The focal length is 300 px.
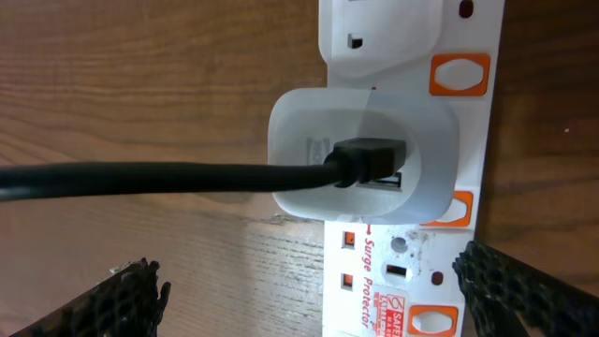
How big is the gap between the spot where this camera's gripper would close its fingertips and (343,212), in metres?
0.028

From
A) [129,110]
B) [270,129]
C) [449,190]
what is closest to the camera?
[449,190]

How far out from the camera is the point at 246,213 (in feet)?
0.644

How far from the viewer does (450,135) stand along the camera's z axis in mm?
93

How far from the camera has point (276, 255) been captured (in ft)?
0.634

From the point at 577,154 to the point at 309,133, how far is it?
4.38 inches

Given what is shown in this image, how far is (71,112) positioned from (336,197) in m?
0.254

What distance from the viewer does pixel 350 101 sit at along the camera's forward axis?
10.1 centimetres

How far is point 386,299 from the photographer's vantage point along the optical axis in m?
0.139

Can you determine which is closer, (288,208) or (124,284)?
(124,284)

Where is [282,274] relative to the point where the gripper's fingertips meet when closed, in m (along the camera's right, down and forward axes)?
(-0.009, 0.034, 0.100)

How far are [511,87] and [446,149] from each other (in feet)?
0.207

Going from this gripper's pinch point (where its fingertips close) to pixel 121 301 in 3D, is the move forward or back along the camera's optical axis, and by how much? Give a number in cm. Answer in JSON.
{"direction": "back", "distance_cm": 1.7}

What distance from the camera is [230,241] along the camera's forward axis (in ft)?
0.678

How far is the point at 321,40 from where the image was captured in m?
0.126

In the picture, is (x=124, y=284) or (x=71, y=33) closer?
(x=124, y=284)

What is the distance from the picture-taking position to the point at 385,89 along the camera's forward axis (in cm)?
12.3

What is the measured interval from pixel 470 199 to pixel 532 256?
0.047 m

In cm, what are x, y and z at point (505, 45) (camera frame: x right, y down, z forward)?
(8.7, -5.0, 12.5)

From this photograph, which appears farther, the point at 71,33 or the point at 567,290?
the point at 71,33

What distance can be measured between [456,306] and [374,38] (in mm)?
120

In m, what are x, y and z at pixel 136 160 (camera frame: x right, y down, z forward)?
(-0.122, -0.005, 0.229)

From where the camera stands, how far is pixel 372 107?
0.318 feet

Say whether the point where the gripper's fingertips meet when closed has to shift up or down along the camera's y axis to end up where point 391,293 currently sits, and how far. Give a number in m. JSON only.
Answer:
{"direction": "down", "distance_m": 0.023}

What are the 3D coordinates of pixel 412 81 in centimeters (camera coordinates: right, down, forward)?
(4.5, -3.3, 11.8)

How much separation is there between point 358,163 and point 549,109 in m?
0.109

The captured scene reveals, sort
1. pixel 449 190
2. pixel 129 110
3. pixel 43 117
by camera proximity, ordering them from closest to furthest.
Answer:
pixel 449 190
pixel 129 110
pixel 43 117
